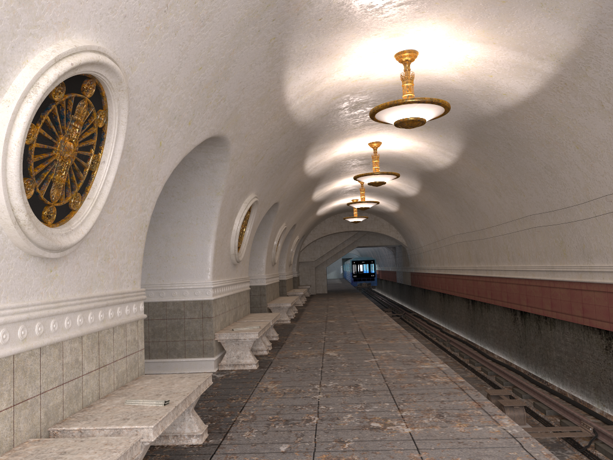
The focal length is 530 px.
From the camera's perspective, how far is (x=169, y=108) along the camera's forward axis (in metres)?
4.25

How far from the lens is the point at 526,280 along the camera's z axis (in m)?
10.7

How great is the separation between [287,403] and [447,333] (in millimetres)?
13065

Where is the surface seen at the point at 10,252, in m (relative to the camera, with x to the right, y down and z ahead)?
(-1.51, 0.11, 2.71)

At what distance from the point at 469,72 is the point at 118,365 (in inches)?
224

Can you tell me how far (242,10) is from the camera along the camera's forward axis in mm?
4172

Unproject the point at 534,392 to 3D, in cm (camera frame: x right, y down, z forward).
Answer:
(382, 272, 890)

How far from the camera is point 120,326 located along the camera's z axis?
13.4ft

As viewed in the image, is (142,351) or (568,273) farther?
(568,273)

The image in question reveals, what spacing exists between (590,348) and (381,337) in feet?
11.4

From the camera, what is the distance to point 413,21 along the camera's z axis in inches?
230

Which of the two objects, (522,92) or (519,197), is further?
(519,197)

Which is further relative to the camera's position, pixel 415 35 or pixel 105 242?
pixel 415 35

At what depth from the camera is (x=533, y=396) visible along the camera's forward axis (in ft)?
28.9

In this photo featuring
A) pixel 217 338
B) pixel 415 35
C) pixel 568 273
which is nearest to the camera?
pixel 415 35

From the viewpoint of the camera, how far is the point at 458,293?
54.5 ft

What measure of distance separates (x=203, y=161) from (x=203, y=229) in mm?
1085

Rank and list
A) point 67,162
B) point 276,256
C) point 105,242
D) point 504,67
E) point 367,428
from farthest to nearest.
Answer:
point 276,256
point 504,67
point 367,428
point 105,242
point 67,162

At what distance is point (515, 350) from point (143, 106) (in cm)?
1058

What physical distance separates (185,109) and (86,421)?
2.61 meters

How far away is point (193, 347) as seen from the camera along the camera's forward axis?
23.8 feet

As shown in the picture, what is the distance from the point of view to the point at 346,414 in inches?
192

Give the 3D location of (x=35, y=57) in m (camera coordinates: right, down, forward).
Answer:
(-1.30, -0.83, 2.55)
